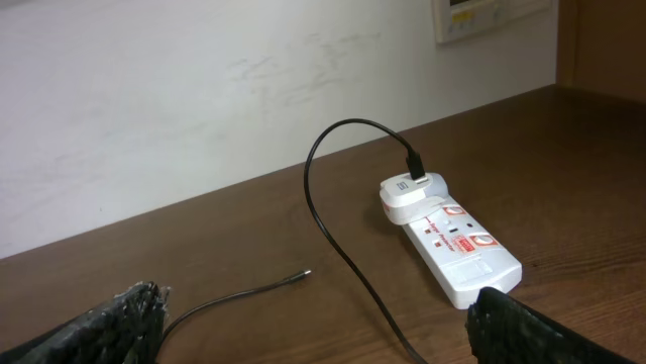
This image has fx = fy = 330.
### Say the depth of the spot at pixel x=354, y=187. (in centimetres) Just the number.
50.1

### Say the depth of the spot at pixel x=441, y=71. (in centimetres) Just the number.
60.6

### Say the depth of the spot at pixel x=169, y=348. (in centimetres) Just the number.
32.3

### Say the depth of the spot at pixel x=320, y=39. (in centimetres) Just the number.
55.0

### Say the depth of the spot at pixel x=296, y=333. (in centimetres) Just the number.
30.0

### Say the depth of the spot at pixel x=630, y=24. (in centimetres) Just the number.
49.7

